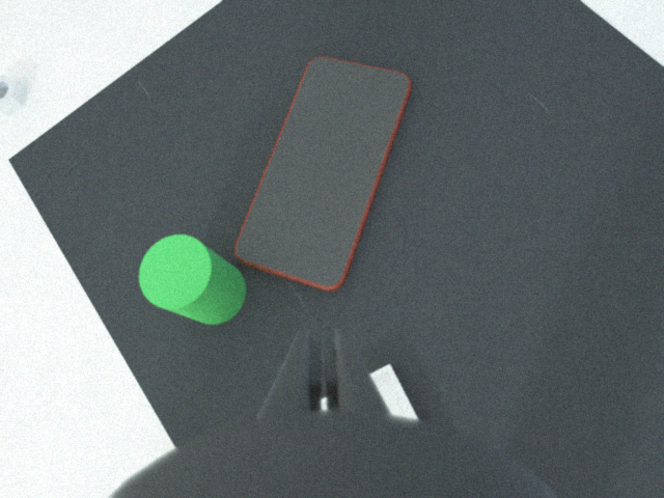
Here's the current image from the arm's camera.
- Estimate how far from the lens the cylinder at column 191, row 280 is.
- The cylinder at column 191, row 280 sits about 11.4 inches away.
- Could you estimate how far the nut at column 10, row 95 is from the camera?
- Looks like 16.1 inches.
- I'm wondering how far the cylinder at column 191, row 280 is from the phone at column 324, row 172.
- 4.6 inches or so.
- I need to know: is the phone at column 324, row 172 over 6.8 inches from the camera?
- Yes
